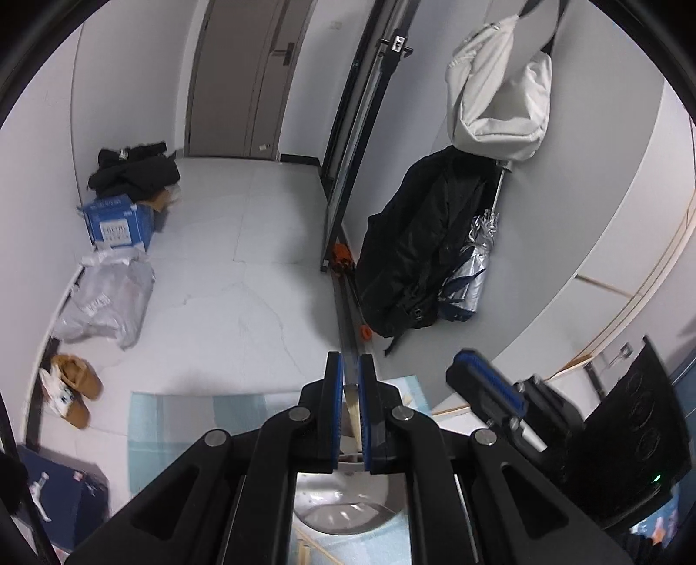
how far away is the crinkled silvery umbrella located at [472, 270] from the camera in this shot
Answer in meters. I'd estimate 0.442 m.
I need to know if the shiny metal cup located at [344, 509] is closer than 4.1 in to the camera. no
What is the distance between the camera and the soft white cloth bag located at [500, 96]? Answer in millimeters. It's about 314 mm away.
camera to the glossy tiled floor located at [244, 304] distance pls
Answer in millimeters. Approximately 955 mm.
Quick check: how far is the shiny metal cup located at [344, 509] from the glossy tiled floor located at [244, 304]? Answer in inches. ~34.6 in
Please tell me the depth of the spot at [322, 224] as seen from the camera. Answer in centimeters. 149.6 cm or so.
